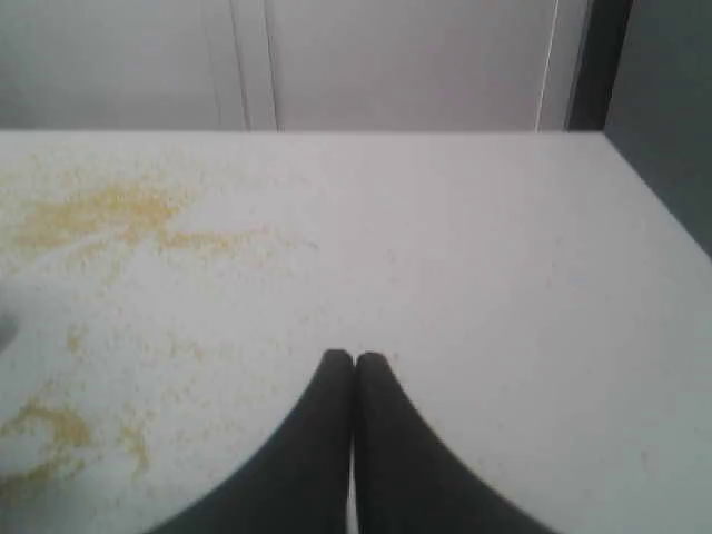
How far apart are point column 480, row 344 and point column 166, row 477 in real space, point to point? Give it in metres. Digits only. 0.215
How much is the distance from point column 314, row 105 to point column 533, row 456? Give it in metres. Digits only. 0.691
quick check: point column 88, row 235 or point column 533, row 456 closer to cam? point column 533, row 456
